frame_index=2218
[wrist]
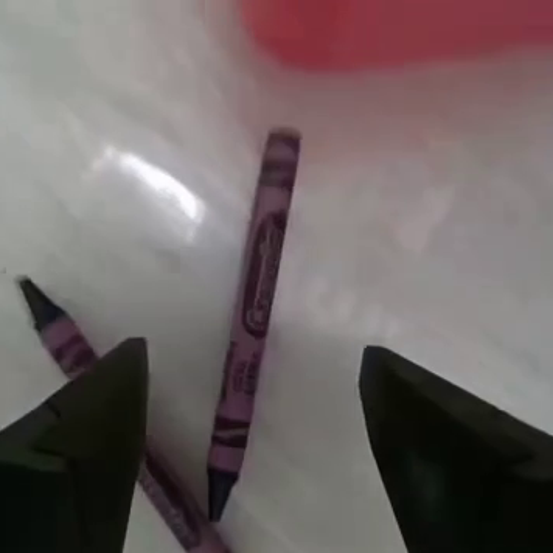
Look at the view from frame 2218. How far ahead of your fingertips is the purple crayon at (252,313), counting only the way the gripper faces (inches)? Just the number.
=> 0.5
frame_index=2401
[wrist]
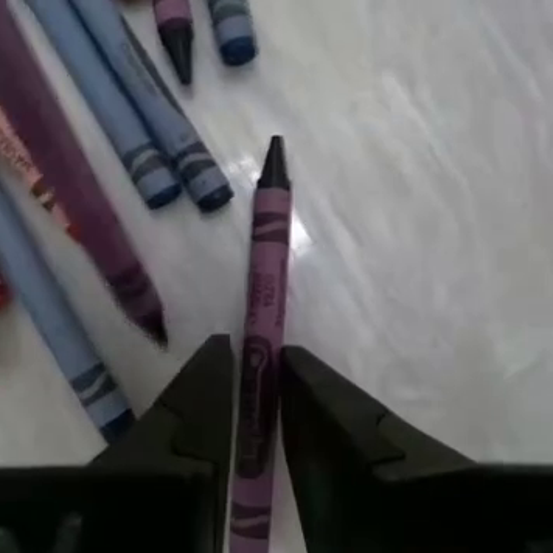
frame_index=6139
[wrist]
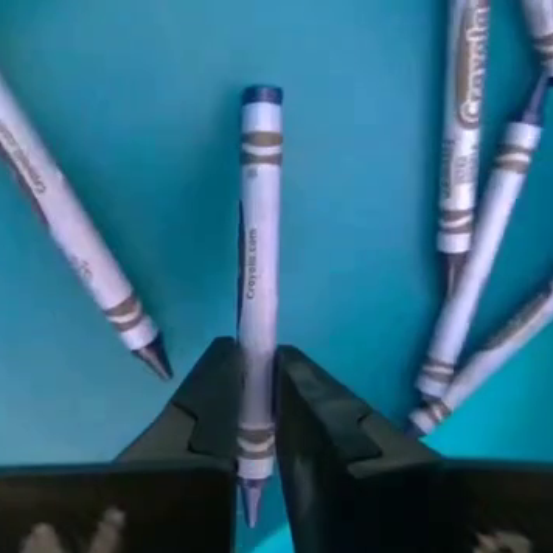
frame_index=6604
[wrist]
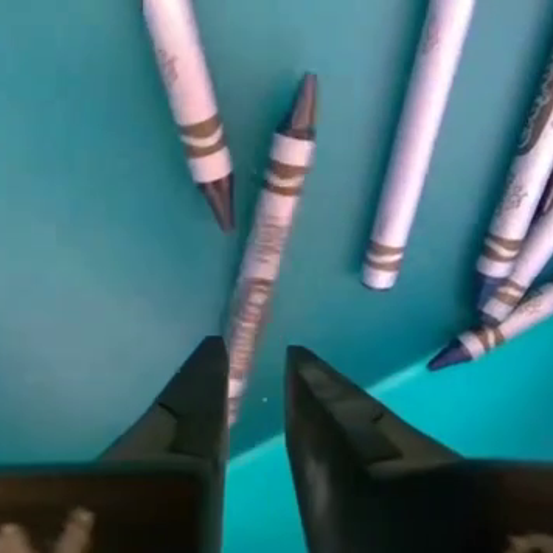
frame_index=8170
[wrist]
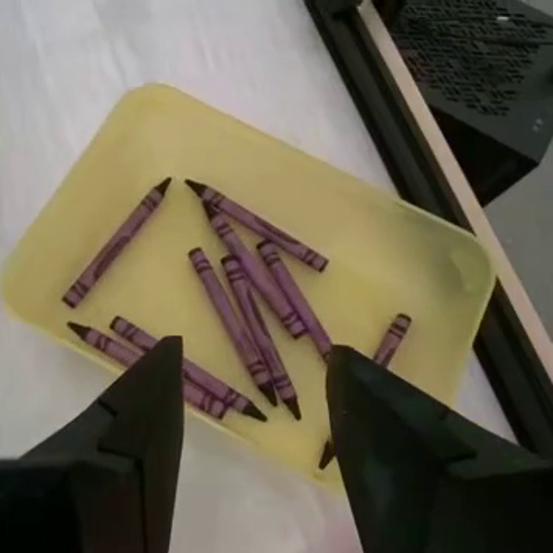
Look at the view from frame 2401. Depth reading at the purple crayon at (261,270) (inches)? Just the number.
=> 4.1
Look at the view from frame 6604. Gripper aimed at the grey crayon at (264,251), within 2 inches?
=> Yes
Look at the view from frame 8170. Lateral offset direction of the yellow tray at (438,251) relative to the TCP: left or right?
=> right
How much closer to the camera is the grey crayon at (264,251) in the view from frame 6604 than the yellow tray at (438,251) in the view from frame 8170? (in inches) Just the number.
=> 6.1
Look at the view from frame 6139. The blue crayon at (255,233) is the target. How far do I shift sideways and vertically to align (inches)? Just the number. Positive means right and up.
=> -0.1, 1.2
